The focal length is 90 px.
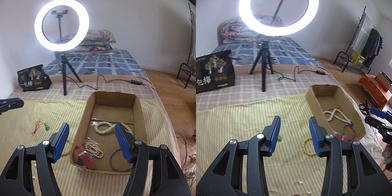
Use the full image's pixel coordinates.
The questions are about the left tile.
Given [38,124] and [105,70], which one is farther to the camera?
[105,70]

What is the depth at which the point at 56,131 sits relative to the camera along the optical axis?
28.1cm

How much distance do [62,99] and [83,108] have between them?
121 millimetres

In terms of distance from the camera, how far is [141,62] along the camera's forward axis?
148.6 cm

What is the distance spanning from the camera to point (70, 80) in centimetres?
54.0

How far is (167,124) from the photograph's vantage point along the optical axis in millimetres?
272

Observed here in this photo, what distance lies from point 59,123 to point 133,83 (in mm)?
428

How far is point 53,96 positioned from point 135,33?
5.025 feet

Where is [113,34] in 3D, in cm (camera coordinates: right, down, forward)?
(26.9, -102.5, 123.7)

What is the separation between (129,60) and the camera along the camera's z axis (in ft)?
2.983

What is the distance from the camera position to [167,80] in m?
1.214

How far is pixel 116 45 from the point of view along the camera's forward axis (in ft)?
4.460

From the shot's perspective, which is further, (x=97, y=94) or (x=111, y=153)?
(x=97, y=94)

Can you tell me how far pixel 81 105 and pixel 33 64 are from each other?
0.731 meters

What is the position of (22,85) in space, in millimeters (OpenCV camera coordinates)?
(-483, -88, 452)

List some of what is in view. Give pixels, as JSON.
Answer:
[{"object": "ring", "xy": [112, 159]}]

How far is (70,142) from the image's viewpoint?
251 mm

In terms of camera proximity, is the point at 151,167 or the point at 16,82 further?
the point at 16,82
